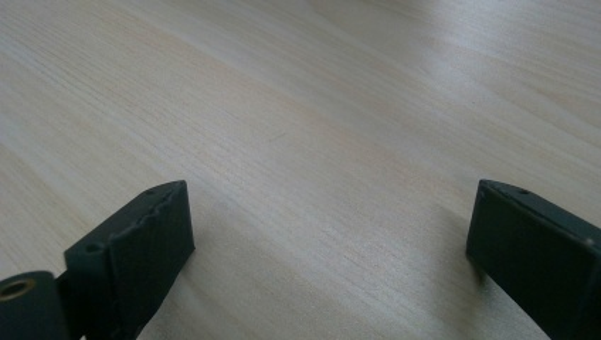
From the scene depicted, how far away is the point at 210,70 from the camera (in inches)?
5.47

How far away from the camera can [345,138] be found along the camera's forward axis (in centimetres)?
12.2

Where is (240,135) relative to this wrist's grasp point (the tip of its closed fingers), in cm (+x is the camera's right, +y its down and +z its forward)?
(-3.3, -2.2, 1.1)

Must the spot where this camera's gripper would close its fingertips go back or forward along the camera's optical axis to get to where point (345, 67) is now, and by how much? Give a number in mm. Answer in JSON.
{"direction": "forward", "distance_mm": 26}

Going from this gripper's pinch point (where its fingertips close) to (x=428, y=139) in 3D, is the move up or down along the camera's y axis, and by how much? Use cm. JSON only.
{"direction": "up", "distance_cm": 2.1}

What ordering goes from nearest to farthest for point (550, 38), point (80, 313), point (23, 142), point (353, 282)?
point (80, 313)
point (353, 282)
point (23, 142)
point (550, 38)

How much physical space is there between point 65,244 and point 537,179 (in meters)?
0.17

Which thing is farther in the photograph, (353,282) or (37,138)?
(37,138)

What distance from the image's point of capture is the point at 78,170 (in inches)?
4.63

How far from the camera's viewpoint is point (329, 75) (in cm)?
13.6

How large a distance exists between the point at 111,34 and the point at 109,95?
4.1 cm

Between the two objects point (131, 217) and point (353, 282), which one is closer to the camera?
point (131, 217)

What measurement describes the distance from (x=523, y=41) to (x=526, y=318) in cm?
12.5

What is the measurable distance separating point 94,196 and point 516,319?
14.7 centimetres

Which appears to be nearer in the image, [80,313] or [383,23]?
[80,313]

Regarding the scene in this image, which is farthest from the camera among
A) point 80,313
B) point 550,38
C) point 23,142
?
point 550,38

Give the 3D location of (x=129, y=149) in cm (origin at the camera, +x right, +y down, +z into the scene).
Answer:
(-6.7, -0.8, 12.1)

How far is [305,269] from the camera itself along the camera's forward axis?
9.9cm

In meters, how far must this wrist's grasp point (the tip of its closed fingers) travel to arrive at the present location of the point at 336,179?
0.007

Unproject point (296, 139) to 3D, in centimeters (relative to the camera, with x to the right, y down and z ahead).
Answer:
(-0.1, -1.2, 12.1)

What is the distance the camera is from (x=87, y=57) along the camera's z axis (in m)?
0.14

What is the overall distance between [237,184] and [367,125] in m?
0.06

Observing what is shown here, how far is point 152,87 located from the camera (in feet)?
0.45

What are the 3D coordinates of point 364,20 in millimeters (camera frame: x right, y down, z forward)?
(32, -74, 151)

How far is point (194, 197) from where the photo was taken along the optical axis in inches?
4.38

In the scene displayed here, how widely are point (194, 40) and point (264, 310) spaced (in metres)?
0.13

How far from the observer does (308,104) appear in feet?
0.42
